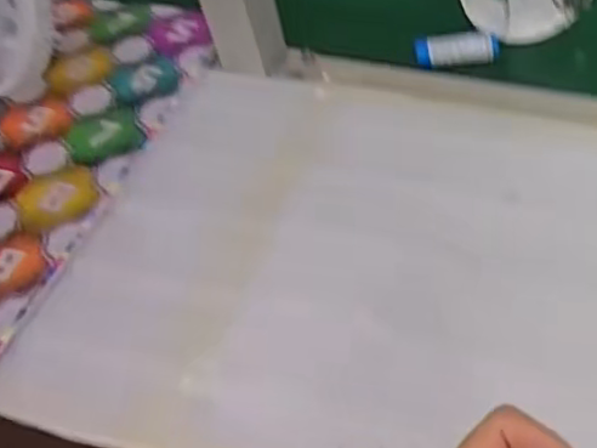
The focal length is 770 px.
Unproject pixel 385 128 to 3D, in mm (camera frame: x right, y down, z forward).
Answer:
(67, -74, 590)

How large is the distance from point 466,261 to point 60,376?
0.972 ft

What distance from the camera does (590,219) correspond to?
0.61 metres

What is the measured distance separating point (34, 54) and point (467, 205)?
35.8cm

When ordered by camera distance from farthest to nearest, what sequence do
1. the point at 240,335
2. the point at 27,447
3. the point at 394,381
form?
the point at 27,447, the point at 394,381, the point at 240,335

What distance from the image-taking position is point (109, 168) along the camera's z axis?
594 millimetres

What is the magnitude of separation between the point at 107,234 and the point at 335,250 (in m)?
0.16

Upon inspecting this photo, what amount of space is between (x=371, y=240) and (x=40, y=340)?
0.744 ft

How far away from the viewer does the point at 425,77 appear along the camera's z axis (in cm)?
62.0

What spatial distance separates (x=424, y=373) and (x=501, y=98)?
234mm

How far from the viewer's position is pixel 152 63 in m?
0.66

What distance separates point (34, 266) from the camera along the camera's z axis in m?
0.56

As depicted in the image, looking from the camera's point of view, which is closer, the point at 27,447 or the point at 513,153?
the point at 513,153

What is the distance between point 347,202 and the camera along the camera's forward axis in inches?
22.00

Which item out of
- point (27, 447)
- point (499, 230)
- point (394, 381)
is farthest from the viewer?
point (27, 447)

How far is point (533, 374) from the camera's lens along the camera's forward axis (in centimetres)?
58.1

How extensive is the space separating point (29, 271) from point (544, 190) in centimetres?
39.0

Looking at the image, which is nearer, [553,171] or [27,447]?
[553,171]

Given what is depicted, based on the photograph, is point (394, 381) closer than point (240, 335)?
No

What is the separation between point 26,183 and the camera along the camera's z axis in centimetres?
60.3

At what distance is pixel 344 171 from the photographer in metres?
0.57

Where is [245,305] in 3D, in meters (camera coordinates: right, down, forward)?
(-0.032, 0.050, 0.493)

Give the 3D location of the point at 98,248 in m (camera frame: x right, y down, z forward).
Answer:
(-0.134, 0.016, 0.551)
